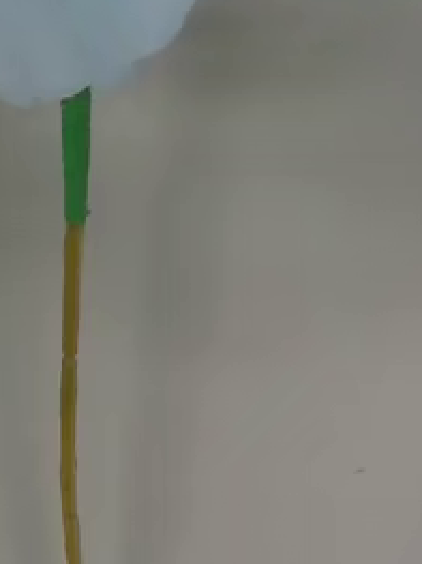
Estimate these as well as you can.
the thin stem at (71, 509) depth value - 16.6 cm.
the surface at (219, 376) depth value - 15.7 cm.
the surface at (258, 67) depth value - 14.4 cm.
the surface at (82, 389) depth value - 16.0 cm.
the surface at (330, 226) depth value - 14.9 cm.
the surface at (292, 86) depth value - 14.4 cm.
